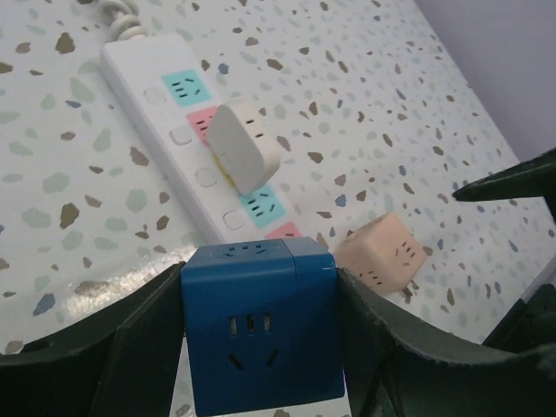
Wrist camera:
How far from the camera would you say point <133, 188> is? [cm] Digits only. 29.4
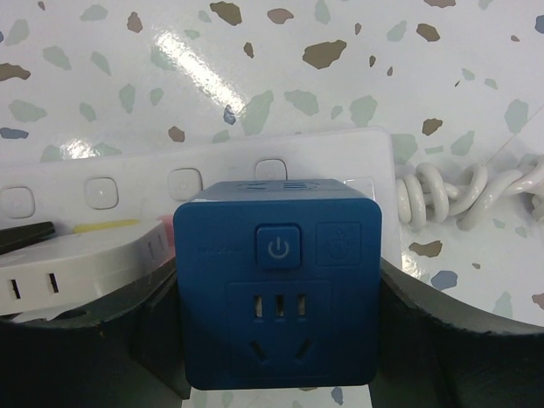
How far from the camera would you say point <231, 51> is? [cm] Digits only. 19.3
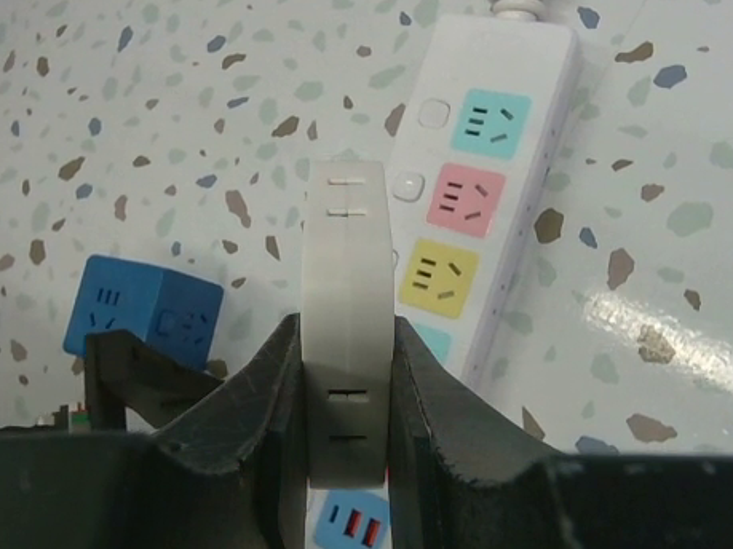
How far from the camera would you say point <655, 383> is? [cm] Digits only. 29.7
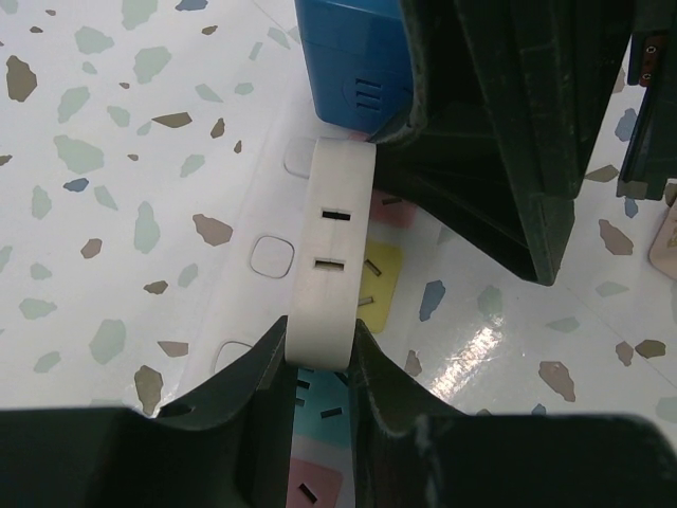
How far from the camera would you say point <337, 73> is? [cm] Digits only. 13.3
